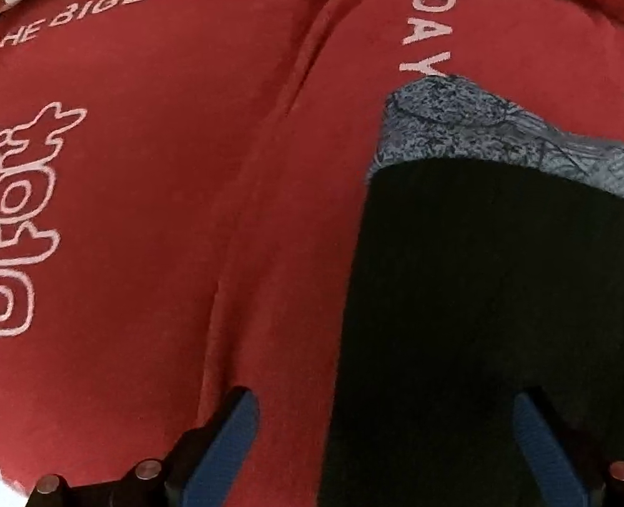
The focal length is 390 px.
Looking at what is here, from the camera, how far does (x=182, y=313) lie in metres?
0.212

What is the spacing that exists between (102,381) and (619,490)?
24.7 centimetres

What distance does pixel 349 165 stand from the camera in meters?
0.217

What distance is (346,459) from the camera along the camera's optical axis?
0.375ft

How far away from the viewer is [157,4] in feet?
0.843

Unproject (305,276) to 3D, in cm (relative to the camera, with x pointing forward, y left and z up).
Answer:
(20.7, 0.4, -1.2)

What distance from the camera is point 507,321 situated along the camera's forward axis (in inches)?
4.31

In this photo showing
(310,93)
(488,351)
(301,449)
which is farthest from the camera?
(310,93)

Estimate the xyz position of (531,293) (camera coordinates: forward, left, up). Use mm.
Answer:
(110, -71, -12)

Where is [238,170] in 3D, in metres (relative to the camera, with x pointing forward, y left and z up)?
(0.232, 0.046, 0.051)

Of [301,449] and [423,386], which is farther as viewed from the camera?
[301,449]

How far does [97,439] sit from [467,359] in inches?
8.86

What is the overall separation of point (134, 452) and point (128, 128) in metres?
0.205

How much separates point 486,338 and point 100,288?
210 mm

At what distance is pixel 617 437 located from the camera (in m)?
0.102

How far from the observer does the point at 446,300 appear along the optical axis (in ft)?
0.371

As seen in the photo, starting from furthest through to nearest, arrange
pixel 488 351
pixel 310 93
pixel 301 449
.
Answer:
pixel 310 93
pixel 301 449
pixel 488 351

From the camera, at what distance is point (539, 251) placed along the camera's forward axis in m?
0.112

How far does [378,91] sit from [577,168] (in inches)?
5.72

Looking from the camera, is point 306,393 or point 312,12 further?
point 312,12

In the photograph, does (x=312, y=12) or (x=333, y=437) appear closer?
(x=333, y=437)

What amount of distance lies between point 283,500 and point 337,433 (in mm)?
105

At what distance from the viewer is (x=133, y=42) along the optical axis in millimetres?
248
